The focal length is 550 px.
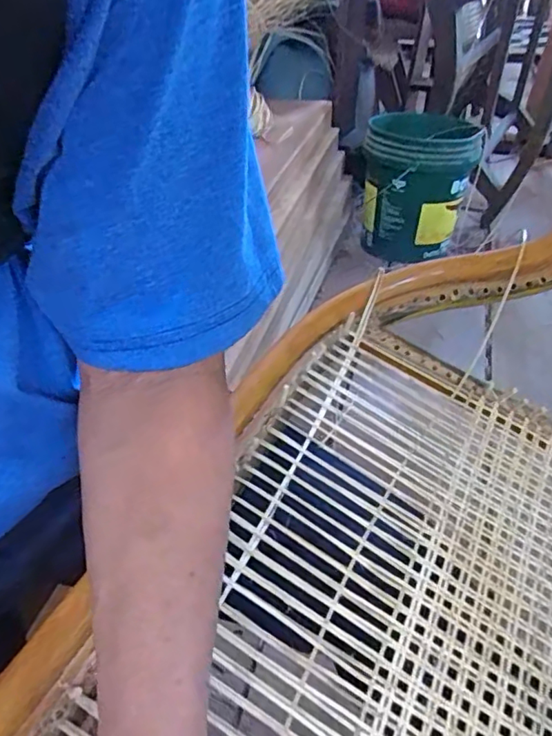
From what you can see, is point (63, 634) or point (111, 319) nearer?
point (111, 319)

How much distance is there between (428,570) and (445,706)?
0.082m

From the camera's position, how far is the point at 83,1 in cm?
17.9

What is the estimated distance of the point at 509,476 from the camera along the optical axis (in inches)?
17.74

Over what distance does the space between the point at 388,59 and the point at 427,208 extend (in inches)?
44.77

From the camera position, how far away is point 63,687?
277 mm

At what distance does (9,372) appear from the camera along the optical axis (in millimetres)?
271

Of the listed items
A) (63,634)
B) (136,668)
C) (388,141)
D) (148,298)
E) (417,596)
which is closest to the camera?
(136,668)

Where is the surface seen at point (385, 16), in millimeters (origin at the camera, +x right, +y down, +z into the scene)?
(441, -1416, 2200)

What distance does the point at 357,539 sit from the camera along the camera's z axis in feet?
1.242

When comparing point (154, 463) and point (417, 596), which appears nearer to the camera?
point (154, 463)

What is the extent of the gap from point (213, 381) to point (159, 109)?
0.130 m

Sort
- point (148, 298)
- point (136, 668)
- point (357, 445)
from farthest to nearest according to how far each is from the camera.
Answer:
point (357, 445) > point (148, 298) > point (136, 668)

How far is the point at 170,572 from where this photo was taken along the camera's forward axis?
23.5cm

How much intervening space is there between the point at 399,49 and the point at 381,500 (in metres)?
2.331

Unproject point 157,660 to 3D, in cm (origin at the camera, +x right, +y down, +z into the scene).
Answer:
(-4.7, 11.7, 21.8)

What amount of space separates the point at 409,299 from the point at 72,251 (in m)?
0.372

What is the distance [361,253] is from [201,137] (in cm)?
144.8

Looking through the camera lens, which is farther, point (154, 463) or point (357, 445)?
point (357, 445)

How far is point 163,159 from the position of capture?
23.0 cm

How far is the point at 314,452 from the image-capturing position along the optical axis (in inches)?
16.55

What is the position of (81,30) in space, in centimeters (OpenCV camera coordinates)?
(-6.6, -11.4, 18.5)

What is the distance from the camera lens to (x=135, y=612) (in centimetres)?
22.9
